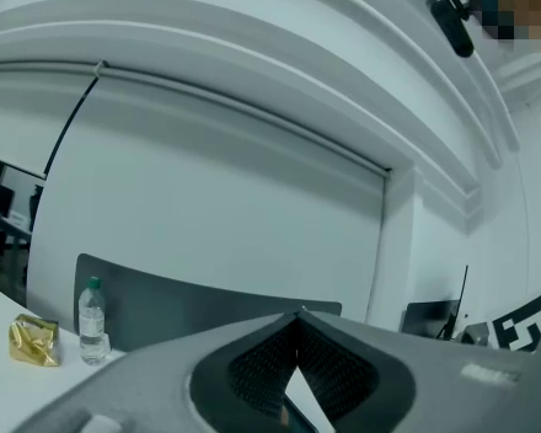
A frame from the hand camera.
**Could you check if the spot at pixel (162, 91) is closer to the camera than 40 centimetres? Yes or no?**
no

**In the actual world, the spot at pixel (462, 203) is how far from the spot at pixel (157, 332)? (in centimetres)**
219.5 centimetres

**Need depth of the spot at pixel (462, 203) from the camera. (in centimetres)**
114.1 centimetres

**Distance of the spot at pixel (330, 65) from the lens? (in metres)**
0.732 metres

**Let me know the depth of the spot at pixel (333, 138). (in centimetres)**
95.0 centimetres

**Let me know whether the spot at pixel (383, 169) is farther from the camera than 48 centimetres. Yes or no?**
yes

